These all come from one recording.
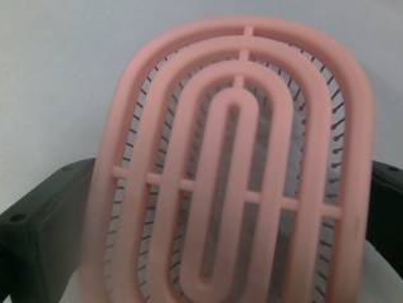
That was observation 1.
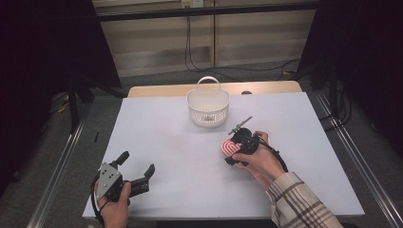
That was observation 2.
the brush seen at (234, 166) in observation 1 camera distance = 7.7 cm
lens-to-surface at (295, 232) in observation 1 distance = 7.1 cm
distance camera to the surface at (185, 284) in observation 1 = 7.5 cm
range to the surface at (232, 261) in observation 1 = 7.3 cm
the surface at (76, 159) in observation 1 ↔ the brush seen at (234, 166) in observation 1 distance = 7.4 cm
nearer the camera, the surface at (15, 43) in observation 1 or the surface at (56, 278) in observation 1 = the surface at (56, 278) in observation 1
